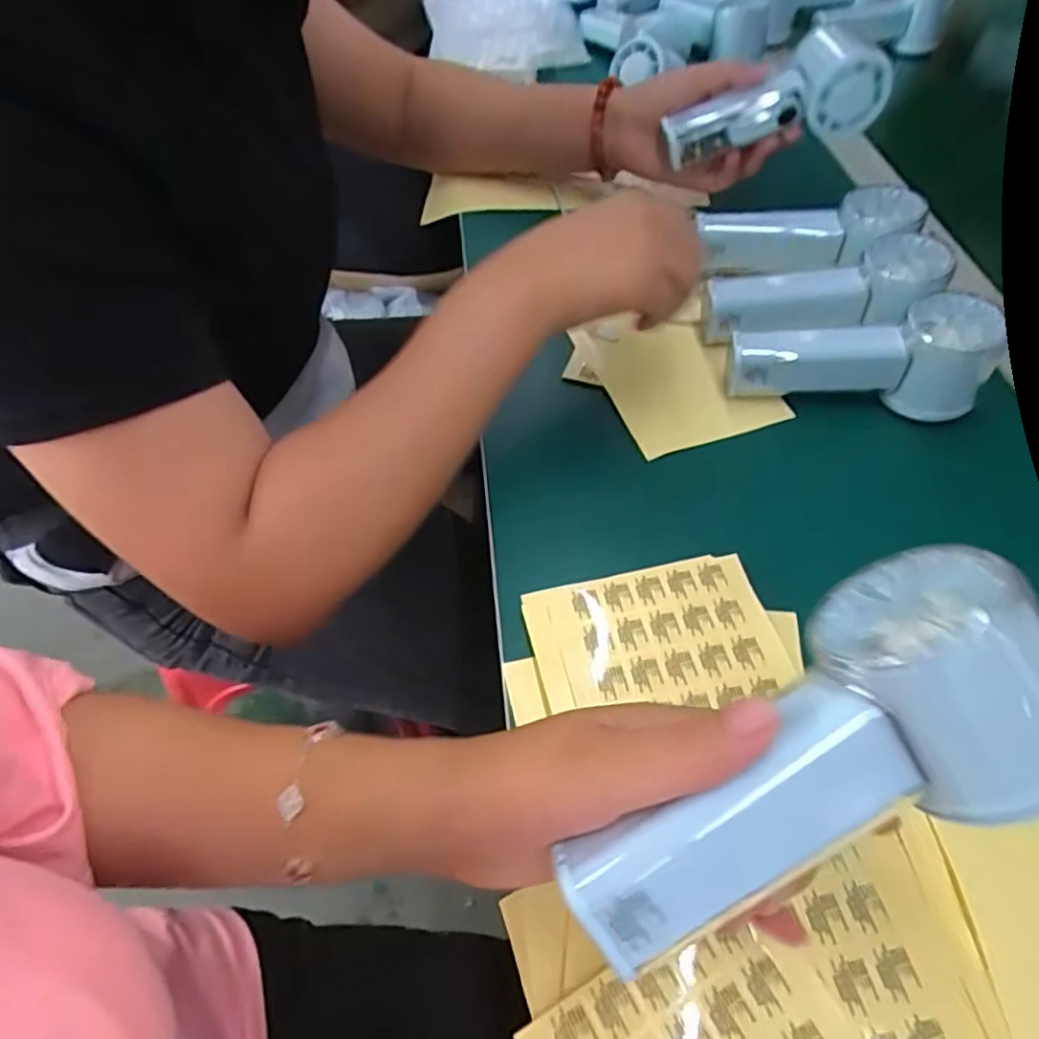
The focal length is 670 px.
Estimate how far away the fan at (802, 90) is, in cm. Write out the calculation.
Edges: (661, 120), (894, 72)
True size ~ 17.4 cm
Size in pixels = sqrt((894 - 661)**2 + (120 - 72)**2) = 238 px
Distance from the camera = focal length * true size / size in pixels = 670 * 17.4 / 238 = 49.0 cm
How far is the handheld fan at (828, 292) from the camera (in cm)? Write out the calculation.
Edges: (702, 327), (955, 263)
True size ~ 17.1 cm
Size in pixels = sqrt((955 - 702)**2 + (327 - 263)**2) = 261 px
Distance from the camera = focal length * true size / size in pixels = 670 * 17.1 / 261 = 43.9 cm
